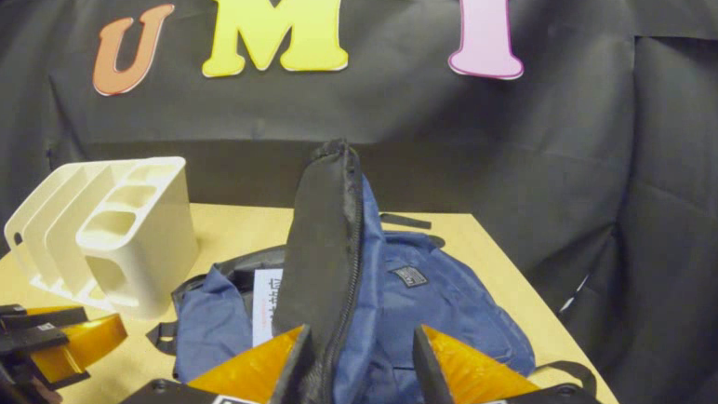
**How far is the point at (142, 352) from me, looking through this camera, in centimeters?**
27.2 centimeters.

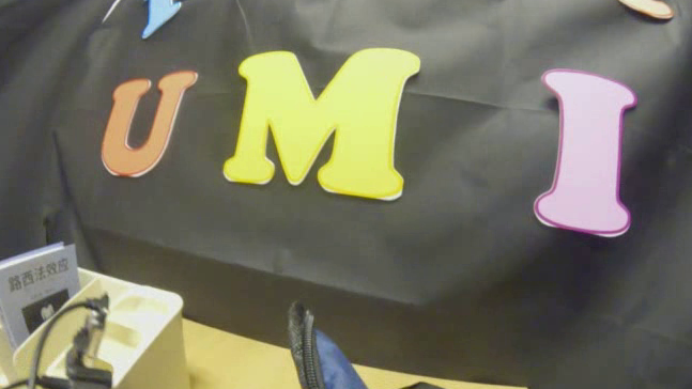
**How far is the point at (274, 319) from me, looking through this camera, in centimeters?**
63.2 centimeters.

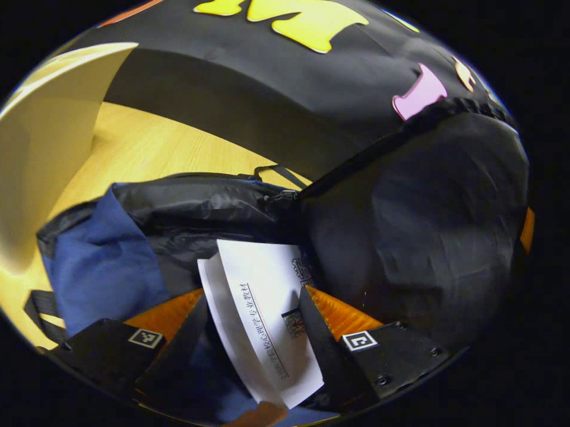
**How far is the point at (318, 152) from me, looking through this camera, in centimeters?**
42.8 centimeters.

